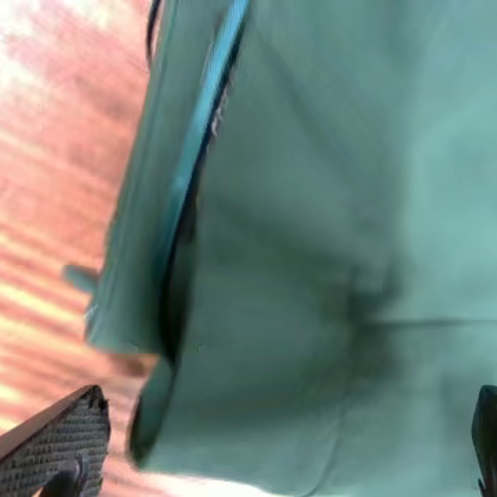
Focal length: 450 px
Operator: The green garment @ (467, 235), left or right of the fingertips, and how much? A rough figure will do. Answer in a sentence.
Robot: Taken left-right from the claw, the green garment is located 5 centimetres right.
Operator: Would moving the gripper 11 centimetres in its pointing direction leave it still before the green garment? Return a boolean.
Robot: false
